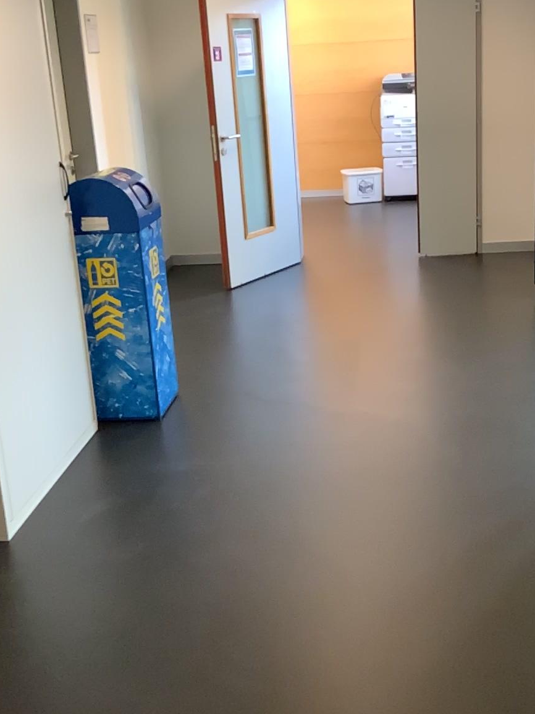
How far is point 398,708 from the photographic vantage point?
2.39 metres

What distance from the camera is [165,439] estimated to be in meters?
4.18

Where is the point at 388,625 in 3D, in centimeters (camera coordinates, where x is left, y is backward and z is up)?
(-33, -272, -74)

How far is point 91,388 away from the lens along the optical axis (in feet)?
14.2

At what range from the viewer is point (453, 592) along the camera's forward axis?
9.34 ft

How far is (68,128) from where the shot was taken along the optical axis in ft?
13.3

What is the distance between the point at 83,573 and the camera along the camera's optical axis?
3.14 meters

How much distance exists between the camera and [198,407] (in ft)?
14.8

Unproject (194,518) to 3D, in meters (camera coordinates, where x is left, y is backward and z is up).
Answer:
(0.25, -3.45, -0.56)

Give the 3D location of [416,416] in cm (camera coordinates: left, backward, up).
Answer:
(-63, -418, -25)

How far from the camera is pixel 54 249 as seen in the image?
3.98m

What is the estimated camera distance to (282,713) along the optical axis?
2.41 meters
